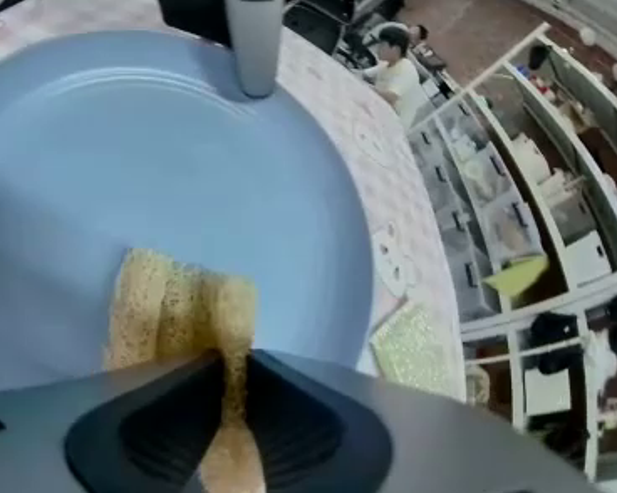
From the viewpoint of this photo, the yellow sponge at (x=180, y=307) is 4.2 inches away.
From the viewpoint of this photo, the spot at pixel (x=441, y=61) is 115.6 inches away.
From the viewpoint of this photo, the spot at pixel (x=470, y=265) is 63.7 inches away.
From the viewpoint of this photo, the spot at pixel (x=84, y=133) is 3.8 inches away.
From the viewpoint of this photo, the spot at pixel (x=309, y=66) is 14.0 inches away.
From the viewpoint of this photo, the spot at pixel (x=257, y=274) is 5.7 inches away.
